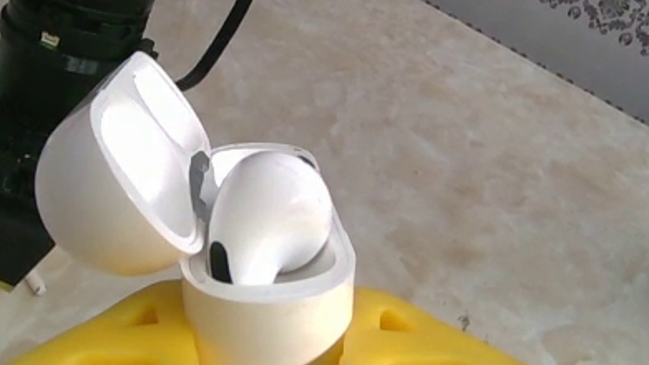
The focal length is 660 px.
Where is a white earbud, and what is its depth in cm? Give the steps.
Pixel: (269, 218)
Endpoints: (209, 218), (331, 218)
Span in pixels = 331 − 209 = 122 px
True span ≈ 1.5 cm
Distance = focal length × true span ÷ span in pixels = 660 × 1.5 ÷ 122 = 8.1 cm
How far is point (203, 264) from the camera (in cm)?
7.7
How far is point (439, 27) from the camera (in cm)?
70.3
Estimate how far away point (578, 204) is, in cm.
50.8
